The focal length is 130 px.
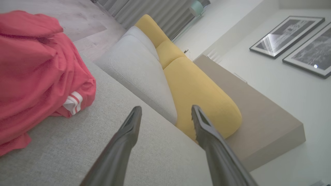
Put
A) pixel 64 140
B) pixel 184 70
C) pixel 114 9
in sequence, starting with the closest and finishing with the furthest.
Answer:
1. pixel 64 140
2. pixel 184 70
3. pixel 114 9

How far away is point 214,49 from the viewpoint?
72.81 inches

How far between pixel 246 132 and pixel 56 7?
2031mm

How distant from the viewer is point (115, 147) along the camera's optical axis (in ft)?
0.226

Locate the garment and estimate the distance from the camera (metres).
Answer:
[33, 72], 0.130 metres

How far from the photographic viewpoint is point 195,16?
3036 millimetres

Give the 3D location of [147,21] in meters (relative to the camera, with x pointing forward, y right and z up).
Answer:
(2.556, -0.370, 1.577)

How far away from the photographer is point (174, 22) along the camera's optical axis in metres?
3.364

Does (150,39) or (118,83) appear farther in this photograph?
(150,39)

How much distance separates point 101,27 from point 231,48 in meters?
2.000

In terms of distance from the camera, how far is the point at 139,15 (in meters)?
3.150

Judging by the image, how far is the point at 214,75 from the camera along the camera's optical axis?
1.441 m

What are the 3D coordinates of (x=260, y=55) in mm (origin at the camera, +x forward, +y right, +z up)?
(1500, 1148, 522)

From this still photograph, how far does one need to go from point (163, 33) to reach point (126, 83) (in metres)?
2.510

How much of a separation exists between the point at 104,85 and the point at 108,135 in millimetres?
163

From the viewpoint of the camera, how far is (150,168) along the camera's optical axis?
28.4 cm

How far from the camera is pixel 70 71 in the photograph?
0.574 feet

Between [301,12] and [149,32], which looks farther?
[149,32]
